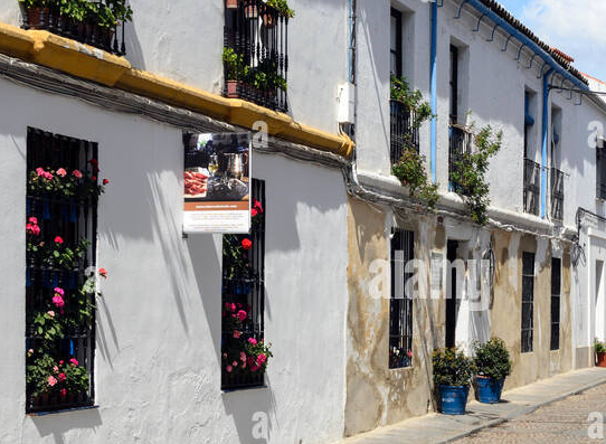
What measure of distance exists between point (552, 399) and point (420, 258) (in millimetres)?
4507

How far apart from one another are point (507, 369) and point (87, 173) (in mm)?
12018

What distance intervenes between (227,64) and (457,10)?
27.7 feet

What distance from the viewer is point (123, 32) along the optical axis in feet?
36.4

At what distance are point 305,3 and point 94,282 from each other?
5.53 m

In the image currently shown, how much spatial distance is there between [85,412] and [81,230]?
149cm

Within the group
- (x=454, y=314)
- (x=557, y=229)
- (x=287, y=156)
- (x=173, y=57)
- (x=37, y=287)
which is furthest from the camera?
(x=557, y=229)

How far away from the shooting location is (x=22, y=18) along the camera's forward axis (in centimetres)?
984

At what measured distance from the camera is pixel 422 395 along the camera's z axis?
1854 cm

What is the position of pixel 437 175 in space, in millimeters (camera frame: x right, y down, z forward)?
(2126, -742, 19672)

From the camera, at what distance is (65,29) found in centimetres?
1019

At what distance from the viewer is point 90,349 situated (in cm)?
1052

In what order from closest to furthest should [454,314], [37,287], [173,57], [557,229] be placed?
[37,287]
[173,57]
[454,314]
[557,229]

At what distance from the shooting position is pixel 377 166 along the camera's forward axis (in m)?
17.2

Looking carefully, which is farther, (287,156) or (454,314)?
(454,314)

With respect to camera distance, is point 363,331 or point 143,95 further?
point 363,331

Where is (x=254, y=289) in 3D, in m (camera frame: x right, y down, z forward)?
(-0.52, 0.73, 13.53)

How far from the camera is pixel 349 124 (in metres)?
15.9

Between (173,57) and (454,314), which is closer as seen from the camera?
(173,57)

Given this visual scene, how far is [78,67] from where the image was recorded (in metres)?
10.2

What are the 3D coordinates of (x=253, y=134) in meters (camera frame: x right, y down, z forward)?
(-0.51, -0.90, 13.28)

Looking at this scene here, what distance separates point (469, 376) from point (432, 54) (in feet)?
16.4

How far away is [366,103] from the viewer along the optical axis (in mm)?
16865
